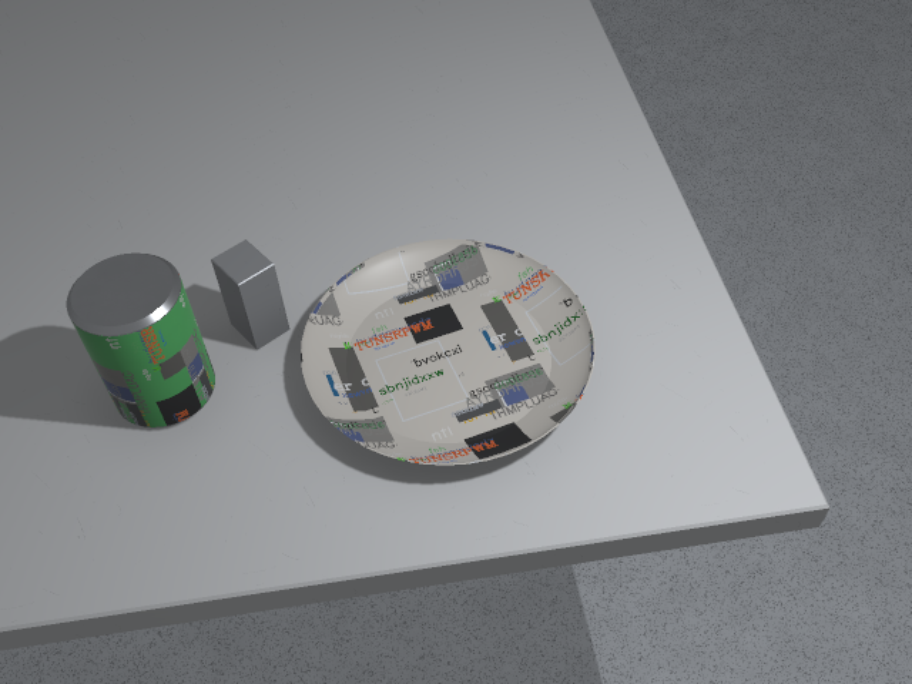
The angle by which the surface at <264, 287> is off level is 90°.
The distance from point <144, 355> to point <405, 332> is 20 centimeters.
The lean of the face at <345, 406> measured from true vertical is 61°.
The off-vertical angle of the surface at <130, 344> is 0°.
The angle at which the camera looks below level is 50°.
